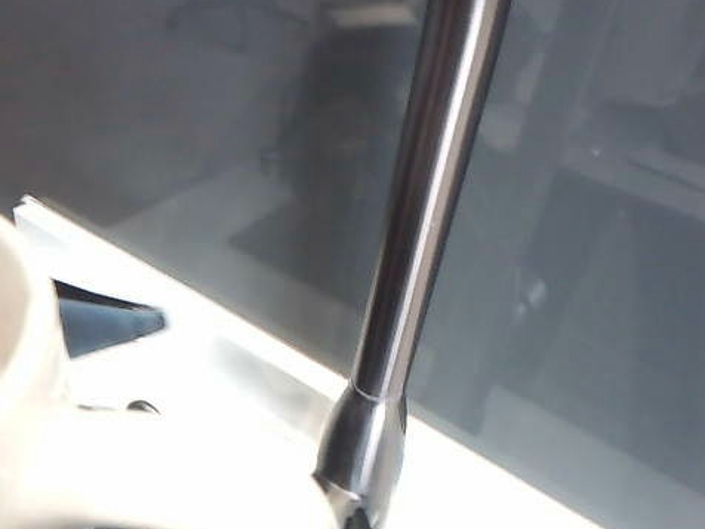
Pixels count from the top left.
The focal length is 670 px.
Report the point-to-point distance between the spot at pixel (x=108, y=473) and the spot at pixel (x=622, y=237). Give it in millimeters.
244 mm
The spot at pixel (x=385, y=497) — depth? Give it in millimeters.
328 mm
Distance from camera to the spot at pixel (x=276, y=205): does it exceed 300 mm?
Yes
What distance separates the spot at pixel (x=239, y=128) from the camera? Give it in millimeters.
353 mm
